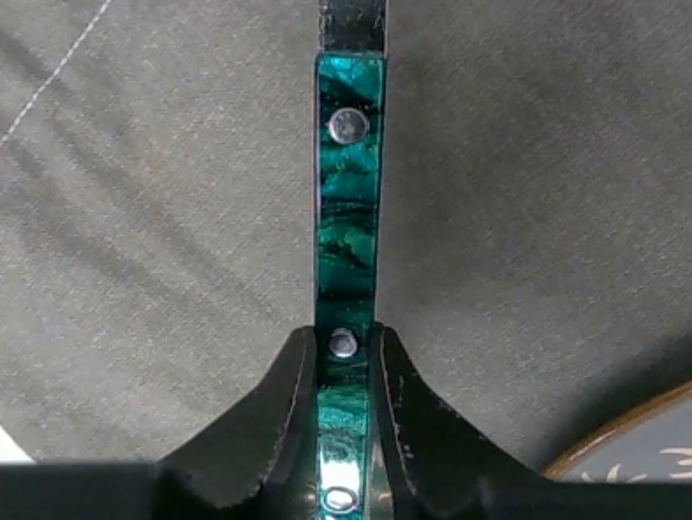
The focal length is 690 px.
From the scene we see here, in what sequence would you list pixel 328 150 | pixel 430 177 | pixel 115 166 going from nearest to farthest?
pixel 328 150
pixel 430 177
pixel 115 166

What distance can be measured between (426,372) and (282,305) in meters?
0.040

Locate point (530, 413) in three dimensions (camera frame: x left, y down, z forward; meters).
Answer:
(-0.043, 0.036, 0.159)

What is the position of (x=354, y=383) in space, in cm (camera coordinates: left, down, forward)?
(-0.2, 2.5, 14.0)

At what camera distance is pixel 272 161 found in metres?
0.159

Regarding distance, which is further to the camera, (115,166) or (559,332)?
(115,166)

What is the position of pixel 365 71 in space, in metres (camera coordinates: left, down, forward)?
(-0.003, -0.030, 0.111)

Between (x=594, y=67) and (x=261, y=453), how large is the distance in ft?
0.306

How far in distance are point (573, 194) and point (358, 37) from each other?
5.5 centimetres

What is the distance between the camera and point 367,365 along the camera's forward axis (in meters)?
0.136

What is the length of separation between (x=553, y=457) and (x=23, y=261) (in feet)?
0.502

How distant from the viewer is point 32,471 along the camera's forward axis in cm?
3.5

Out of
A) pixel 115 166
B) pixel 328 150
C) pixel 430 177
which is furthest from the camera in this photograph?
pixel 115 166

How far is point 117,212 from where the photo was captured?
0.586 feet

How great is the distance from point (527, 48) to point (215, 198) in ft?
0.264

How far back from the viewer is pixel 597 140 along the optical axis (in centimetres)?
13.1

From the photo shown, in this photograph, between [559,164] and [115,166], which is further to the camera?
[115,166]

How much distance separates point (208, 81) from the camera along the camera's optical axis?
6.16 inches

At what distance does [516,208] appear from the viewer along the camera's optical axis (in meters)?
0.142

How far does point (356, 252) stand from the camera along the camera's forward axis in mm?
126

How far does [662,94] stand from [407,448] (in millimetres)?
84

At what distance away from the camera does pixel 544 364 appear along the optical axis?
15.2cm

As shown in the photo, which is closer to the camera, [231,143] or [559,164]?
[559,164]
